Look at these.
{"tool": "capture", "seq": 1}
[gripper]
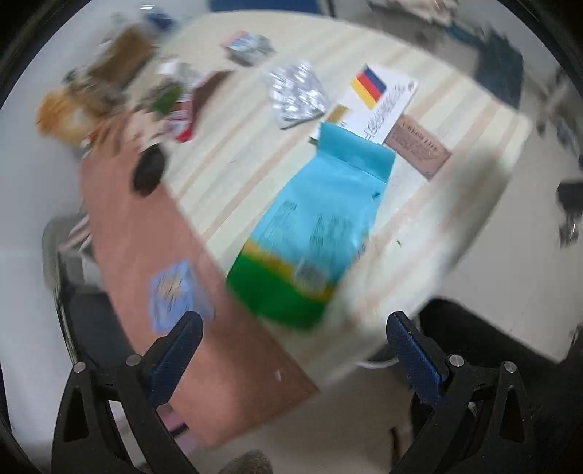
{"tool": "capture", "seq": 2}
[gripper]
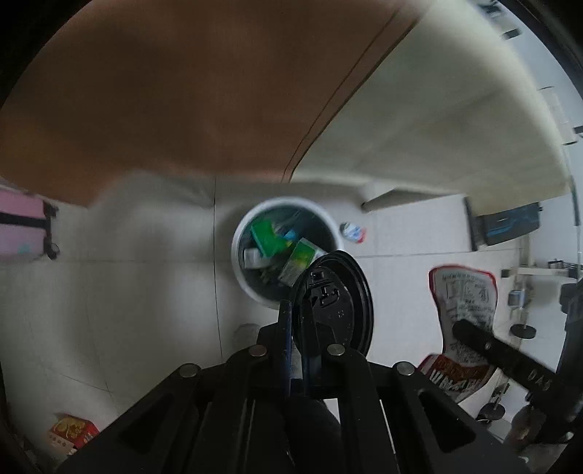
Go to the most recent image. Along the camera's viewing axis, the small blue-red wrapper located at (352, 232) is 830 millimeters out.
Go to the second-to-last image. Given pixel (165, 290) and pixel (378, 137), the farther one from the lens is pixel (165, 290).
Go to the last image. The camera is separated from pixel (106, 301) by 615 millimeters.
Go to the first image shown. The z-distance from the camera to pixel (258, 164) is 252 millimeters.
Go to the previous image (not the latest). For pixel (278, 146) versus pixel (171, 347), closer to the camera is pixel (171, 347).
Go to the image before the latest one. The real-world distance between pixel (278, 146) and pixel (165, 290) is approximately 246 millimeters.
